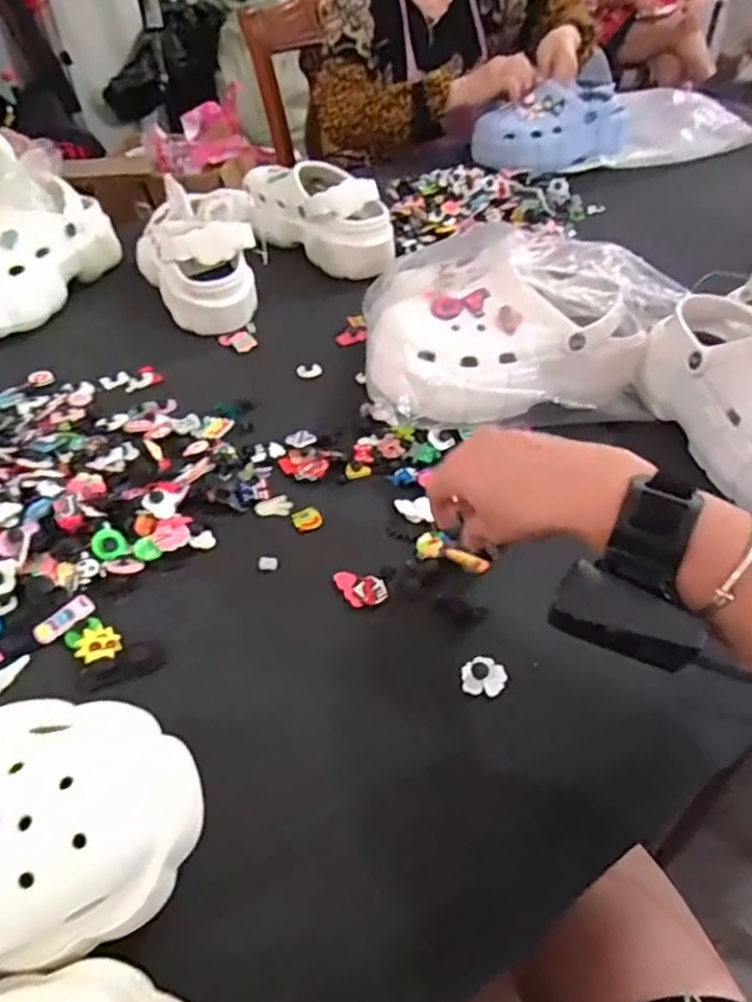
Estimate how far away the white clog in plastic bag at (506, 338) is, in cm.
65.7
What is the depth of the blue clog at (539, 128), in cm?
107.8
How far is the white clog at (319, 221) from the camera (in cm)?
86.8
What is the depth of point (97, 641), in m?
0.459
